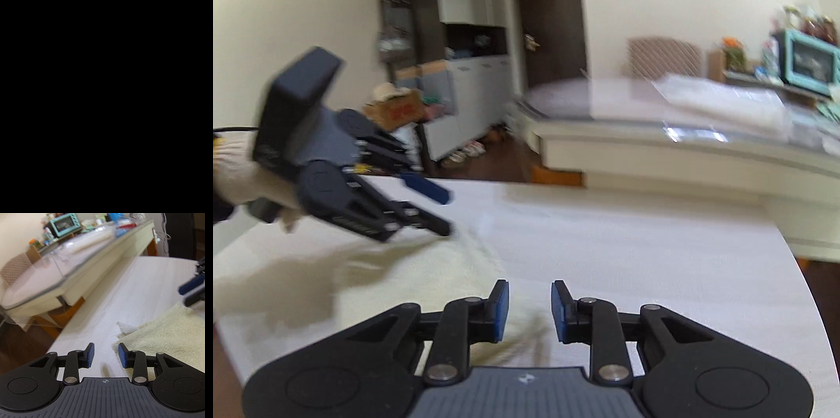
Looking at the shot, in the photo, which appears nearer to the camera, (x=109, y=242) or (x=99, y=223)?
(x=109, y=242)

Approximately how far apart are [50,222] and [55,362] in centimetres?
170.8

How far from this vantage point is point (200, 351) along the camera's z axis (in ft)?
0.37

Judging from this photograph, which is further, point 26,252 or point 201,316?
point 26,252

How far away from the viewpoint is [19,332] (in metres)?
1.55

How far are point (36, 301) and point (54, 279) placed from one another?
0.07 meters

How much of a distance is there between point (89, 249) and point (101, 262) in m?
0.07

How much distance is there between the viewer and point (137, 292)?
256mm

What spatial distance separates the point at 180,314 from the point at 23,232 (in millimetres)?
1843

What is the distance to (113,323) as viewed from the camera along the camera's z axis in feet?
0.74

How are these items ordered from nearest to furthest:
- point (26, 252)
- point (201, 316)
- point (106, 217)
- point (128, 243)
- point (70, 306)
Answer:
point (201, 316), point (70, 306), point (128, 243), point (106, 217), point (26, 252)

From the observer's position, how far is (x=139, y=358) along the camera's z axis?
0.09 m

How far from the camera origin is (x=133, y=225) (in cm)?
43.5

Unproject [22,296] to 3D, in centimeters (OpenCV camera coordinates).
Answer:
(-22.8, -5.5, 27.7)

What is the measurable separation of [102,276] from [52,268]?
0.547 feet

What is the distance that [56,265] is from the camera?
338 mm

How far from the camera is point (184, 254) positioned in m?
0.76

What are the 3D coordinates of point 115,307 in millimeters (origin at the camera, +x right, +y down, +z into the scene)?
(27, -17, 251)

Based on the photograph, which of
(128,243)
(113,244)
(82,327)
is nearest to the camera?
(82,327)

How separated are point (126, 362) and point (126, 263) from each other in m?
0.35

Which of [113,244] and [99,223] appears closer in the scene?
[113,244]

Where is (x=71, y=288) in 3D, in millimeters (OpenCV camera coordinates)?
(-68, -59, 245)

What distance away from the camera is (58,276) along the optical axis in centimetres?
25.2
